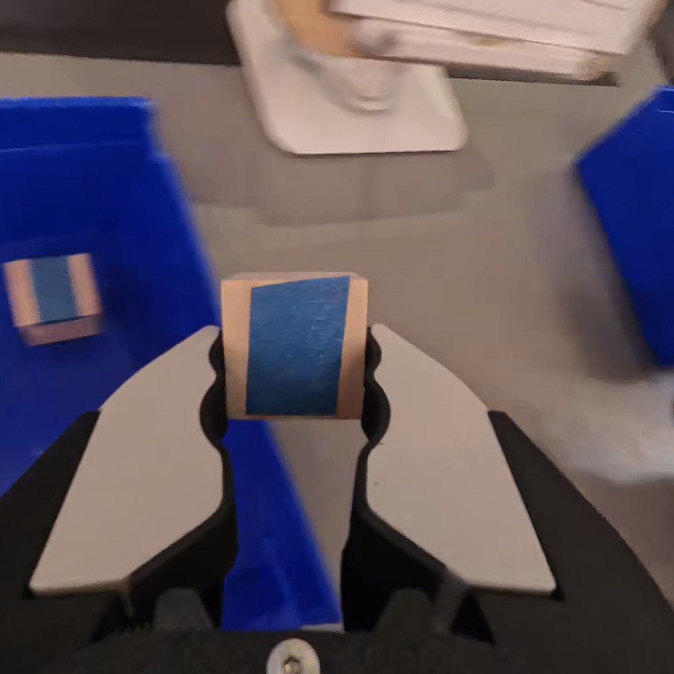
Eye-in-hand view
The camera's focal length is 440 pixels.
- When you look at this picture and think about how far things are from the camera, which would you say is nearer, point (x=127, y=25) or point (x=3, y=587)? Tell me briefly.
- Point (x=3, y=587) sits closer.
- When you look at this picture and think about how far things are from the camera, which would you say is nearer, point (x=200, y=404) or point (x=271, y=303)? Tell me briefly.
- Point (x=200, y=404) sits closer.
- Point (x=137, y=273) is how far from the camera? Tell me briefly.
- Somewhere near 299 millimetres.
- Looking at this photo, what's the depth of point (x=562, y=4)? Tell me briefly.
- 341 millimetres or so.
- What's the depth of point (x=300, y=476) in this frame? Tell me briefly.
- About 309 millimetres from the camera.
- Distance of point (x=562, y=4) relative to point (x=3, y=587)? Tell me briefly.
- 440 millimetres or so.
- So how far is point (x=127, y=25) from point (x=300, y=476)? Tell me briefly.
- Somewhere around 385 millimetres.
